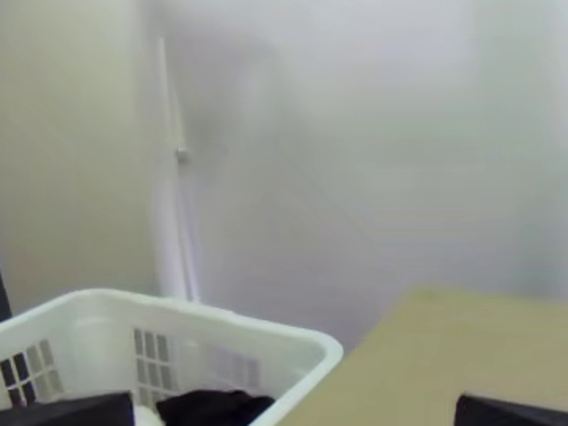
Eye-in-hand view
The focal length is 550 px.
Operator: How far is the point at (338, 398) from me, looking through this camera?
Robot: about 39.6 cm
Operator: How far is the point at (46, 185) from me, looking through this camera?
Robot: about 97.0 cm
Operator: How far is the point at (482, 177) from me, looking through this camera?
Robot: about 61.0 cm
Operator: How far is the point at (242, 198) from me, looking through this camera?
Robot: about 77.0 cm
Operator: How far is the point at (505, 210) from me, looking through this camera?
Robot: about 60.5 cm
Operator: How far is the point at (138, 104) from me, looking through this camera?
Robot: about 80.4 cm
Operator: From where this photo was taken, how far away is the point at (207, 229)?
Robot: about 81.6 cm
Operator: Next, the distance between the point at (338, 398) and the point at (138, 104).
Robot: about 57.5 cm
